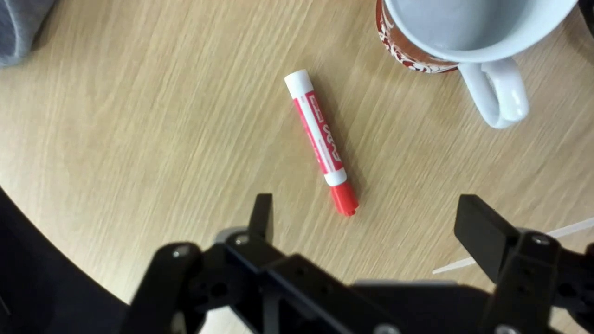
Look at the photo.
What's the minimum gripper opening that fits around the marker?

roughly 17mm

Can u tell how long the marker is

I'd say 119mm.

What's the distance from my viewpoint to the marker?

Somewhere near 262mm.

